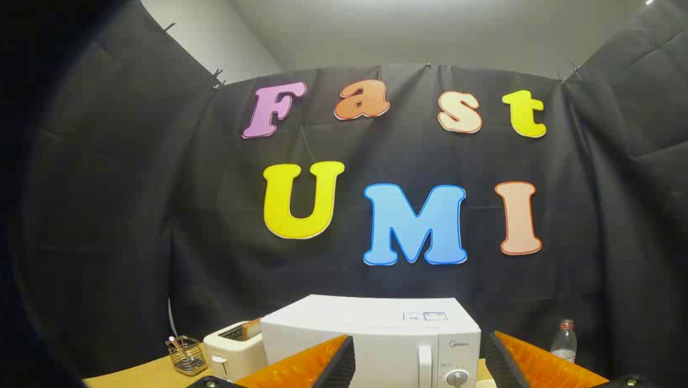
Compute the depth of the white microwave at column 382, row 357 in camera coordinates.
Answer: 36.1 centimeters
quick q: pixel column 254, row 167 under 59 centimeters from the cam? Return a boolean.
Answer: false
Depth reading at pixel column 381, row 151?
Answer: 96.2 centimeters
